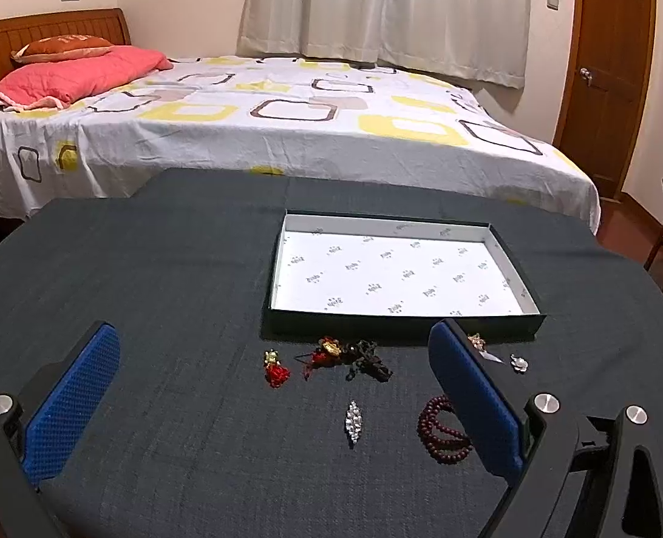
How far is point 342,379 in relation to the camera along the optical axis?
0.353 metres

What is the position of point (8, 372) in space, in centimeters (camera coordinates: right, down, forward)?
(-32.6, 12.4, 27.1)

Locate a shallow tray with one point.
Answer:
(403, 314)

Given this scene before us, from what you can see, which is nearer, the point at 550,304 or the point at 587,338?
the point at 587,338

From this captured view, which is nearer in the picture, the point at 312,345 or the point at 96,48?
the point at 312,345

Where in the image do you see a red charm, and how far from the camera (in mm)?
(277, 370), 343 mm

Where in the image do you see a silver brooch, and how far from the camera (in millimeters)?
(353, 423), 314 millimeters

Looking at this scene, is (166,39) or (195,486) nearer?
(195,486)

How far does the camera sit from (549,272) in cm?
52.9

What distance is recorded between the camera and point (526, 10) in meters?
1.564

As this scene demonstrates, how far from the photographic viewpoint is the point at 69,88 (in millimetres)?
919

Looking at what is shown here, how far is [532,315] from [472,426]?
0.366 metres

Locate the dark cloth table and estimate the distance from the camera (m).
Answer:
(154, 265), 0.449 m

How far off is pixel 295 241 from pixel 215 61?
1.704 metres

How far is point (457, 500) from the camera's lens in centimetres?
25.7

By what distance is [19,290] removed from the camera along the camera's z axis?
0.363 metres

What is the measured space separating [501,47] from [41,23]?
2.443 metres

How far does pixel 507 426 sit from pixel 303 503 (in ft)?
0.774

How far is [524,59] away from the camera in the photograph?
1.748m

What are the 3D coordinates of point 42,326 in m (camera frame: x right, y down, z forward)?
(-0.323, 0.078, 0.331)

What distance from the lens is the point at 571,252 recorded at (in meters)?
0.579
